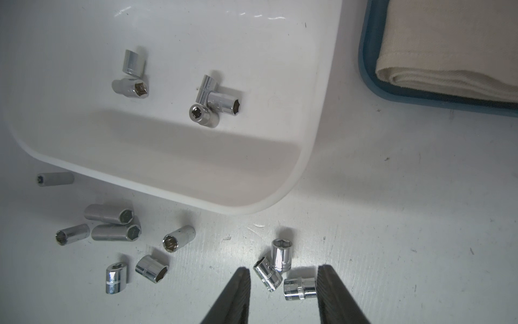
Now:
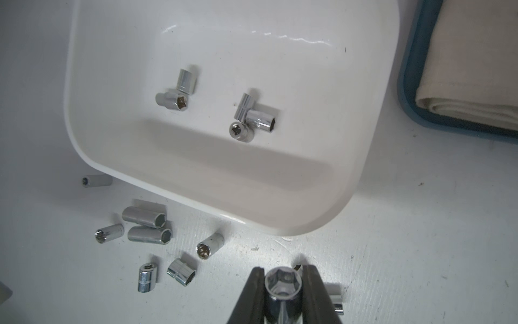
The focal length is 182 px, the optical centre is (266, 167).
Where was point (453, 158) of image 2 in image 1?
[416, 130]
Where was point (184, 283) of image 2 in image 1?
[154, 280]
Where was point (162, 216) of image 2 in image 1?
[128, 212]
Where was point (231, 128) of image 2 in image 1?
[191, 111]
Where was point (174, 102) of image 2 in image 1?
[132, 89]
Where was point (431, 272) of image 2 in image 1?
[401, 246]
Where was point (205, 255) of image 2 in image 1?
[174, 248]
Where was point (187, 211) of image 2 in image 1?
[155, 205]
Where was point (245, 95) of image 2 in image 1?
[206, 76]
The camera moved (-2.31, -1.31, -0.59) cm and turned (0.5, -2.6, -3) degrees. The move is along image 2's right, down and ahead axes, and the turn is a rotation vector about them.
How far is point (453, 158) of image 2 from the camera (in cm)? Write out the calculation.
Same point in image 1: (416, 130)
Lens distortion: small
Without the rotation = (416, 130) rotated by (-0.5, 2.6, 3) degrees = (432, 139)
Disparity in x = 432 - 453 = -21 px
Pixels from centre = 432 - 266 = 166 px
Depth = (focal length * move right - pixels from centre * move ahead) / disparity = (182 * (-2.31) - 166 * (-0.59)) / (-21) = (-420.42 - (-97.94)) / (-21) = -322.48 / (-21) = 15.4 cm
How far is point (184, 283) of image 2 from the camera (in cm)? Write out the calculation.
Same point in image 1: (154, 280)
Lens distortion: small, but non-square pixels can throw off triangulation
Estimated depth: about 19.3 cm
